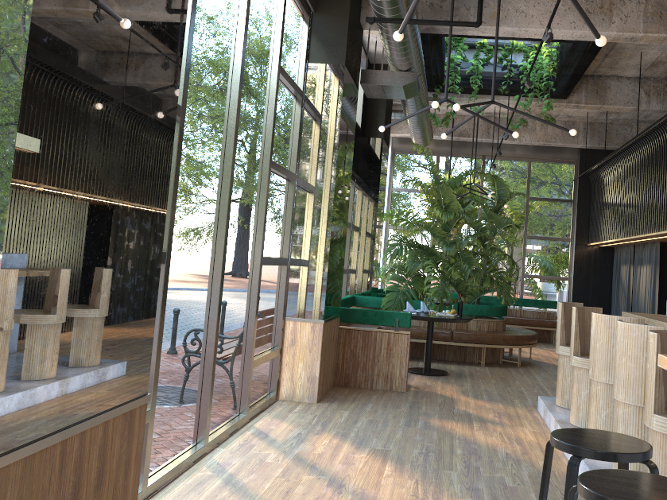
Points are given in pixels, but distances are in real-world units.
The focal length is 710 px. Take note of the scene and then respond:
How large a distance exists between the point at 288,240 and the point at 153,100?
13.6 ft

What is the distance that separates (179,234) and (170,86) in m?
1.53

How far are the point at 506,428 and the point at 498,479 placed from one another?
1.56 meters

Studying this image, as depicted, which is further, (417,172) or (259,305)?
(417,172)

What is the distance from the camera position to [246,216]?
557cm

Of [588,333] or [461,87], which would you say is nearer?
[588,333]

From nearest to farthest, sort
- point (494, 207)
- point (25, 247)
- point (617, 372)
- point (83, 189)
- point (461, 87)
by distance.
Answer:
point (25, 247)
point (83, 189)
point (617, 372)
point (461, 87)
point (494, 207)

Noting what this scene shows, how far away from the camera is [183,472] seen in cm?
452

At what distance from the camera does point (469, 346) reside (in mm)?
9928

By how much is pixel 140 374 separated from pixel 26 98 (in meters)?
1.26

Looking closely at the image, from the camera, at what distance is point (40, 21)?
1.99 metres

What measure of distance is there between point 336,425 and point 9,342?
13.9ft

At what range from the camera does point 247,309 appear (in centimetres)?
584

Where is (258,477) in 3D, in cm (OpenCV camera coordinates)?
(-45, 139, 450)

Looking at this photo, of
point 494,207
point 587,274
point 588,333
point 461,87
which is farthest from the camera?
point 587,274

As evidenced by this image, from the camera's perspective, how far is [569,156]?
47.0 feet

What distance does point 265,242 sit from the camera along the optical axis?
6.18 meters

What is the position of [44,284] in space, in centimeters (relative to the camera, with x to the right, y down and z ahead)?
(-83, 10, 215)

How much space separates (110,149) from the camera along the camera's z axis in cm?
245

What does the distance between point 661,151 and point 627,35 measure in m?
2.75

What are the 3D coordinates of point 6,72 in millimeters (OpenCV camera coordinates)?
(-873, -477, 1950)

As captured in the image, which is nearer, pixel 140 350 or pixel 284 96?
pixel 140 350

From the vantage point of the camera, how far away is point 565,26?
284 inches
